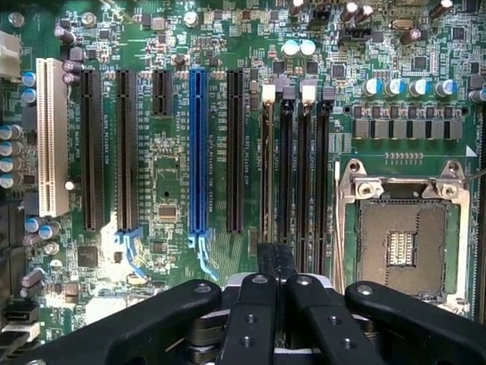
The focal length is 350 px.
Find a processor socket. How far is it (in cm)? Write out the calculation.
Location: (399, 241)
Edge pixels: (336, 235), (469, 237)
Apparent span = √((469 − 336)² + (237 − 235)²) = 133 px
True span ≈ 7.7 cm
Depth = focal length × true span / apparent span = 350 × 7.7 / 133 = 20.3 cm
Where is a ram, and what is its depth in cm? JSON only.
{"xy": [285, 178], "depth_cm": 19.7}
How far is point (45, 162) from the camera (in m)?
0.186
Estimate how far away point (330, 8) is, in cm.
17.5
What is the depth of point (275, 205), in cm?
19.8
